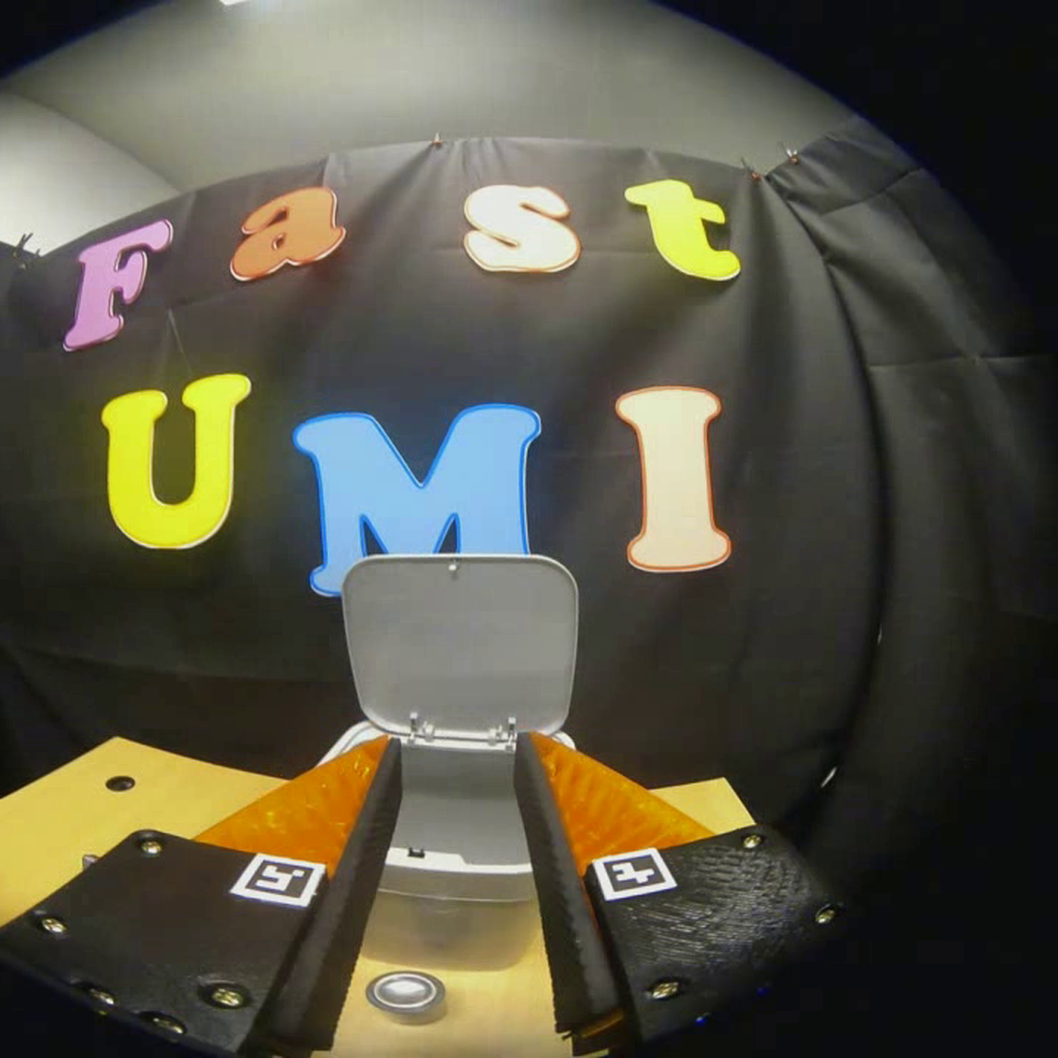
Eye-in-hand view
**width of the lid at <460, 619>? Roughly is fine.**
0.20m

